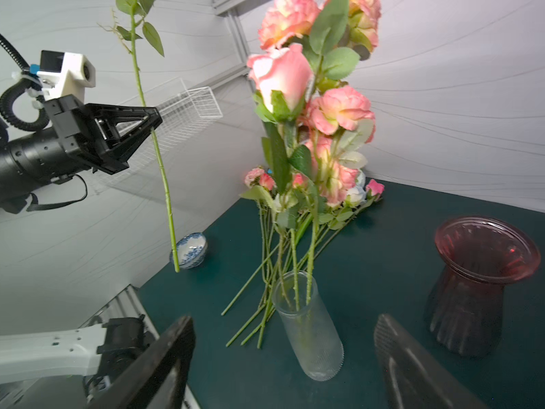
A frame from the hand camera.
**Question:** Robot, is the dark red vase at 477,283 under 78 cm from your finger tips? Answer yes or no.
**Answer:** yes

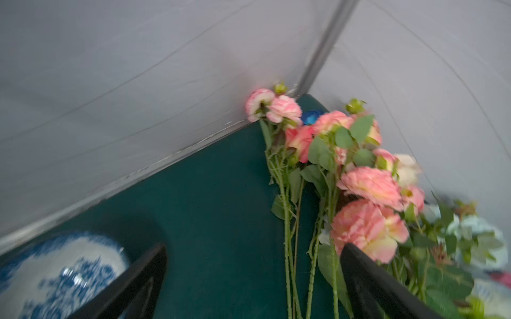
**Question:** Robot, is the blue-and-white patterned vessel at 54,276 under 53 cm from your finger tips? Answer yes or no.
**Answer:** yes

